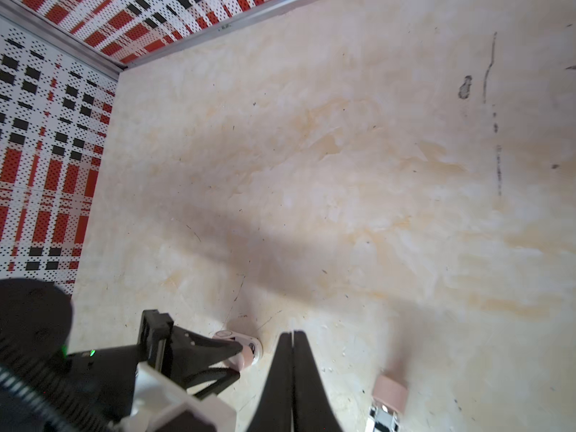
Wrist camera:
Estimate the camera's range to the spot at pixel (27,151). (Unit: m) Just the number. 0.54
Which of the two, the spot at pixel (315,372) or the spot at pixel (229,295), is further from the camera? spot at pixel (229,295)
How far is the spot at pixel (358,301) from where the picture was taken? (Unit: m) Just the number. 0.25
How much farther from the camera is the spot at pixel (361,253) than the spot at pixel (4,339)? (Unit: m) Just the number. 0.13
